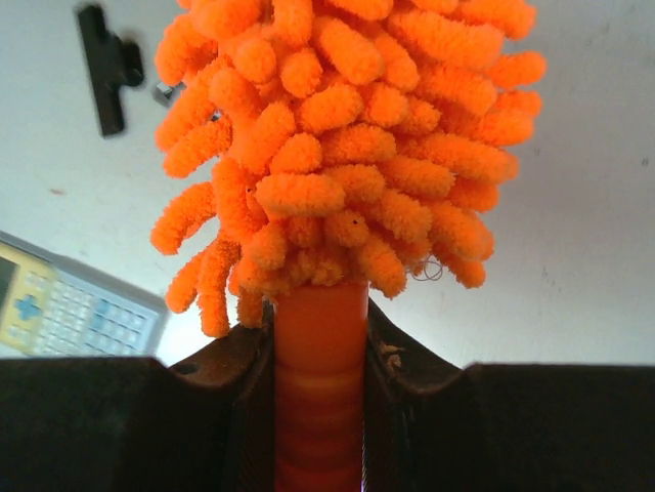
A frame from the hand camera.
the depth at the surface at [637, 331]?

30.3 cm.

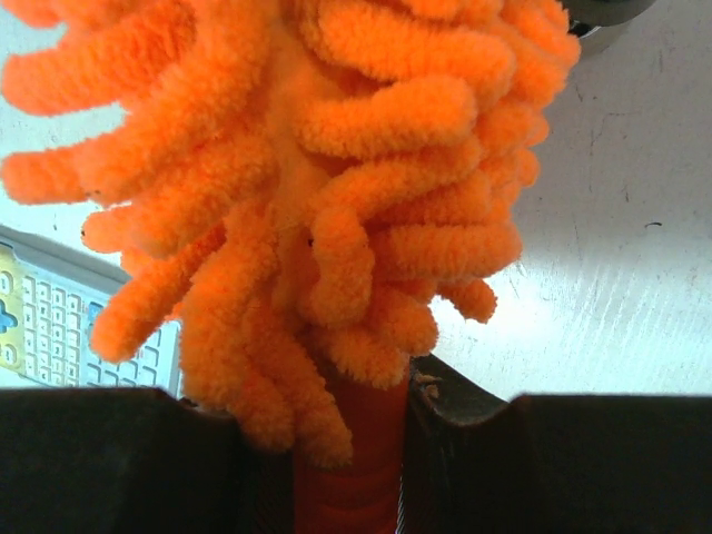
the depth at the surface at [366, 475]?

8.3 cm.

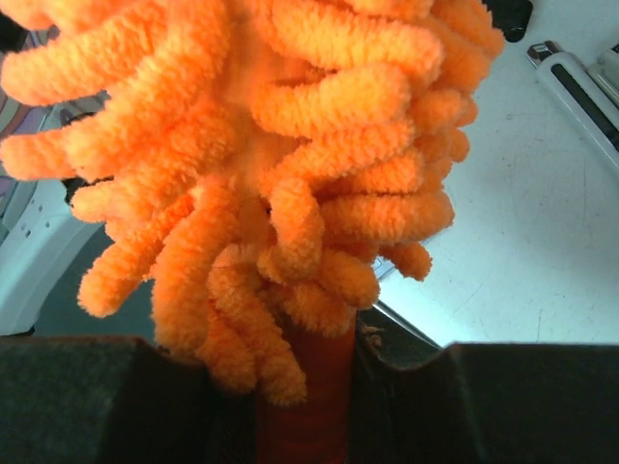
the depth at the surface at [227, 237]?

6.9 cm.

